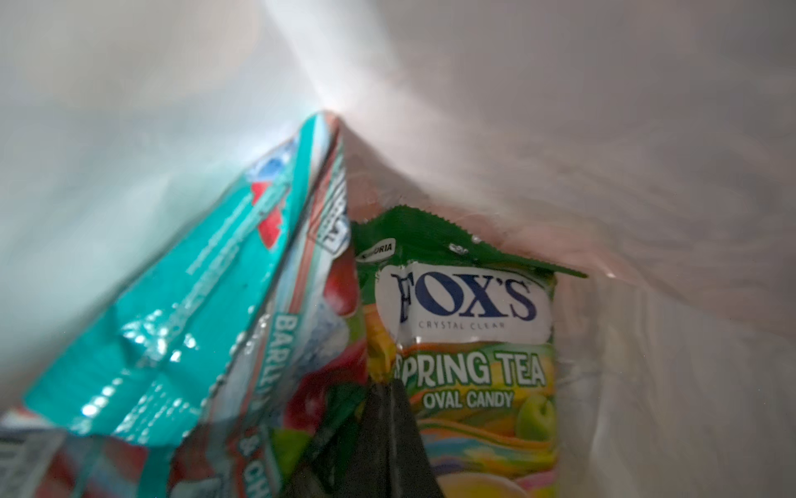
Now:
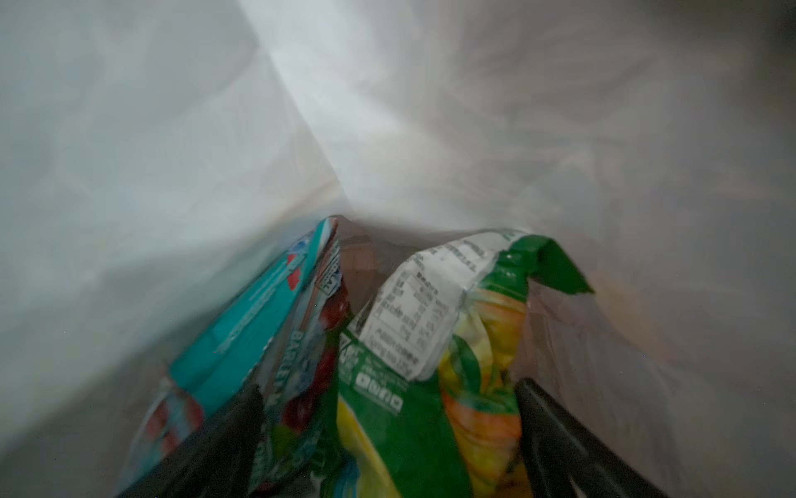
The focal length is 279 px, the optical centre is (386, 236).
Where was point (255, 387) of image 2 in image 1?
moved
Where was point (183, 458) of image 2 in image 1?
on the gripper
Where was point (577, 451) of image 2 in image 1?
on the gripper
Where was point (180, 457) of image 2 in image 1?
on the gripper
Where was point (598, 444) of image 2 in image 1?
on the gripper
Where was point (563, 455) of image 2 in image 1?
on the gripper
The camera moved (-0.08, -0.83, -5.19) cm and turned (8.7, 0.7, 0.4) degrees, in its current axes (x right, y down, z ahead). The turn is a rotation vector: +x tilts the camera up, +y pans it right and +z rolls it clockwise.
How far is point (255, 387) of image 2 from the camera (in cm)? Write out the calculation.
Same point in image 1: it moved, so can't triangulate
Depth ≈ 9.1 cm
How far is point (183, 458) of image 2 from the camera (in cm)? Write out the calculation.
Same point in image 1: it moves with the camera, so can't triangulate
Depth ≈ 6.4 cm
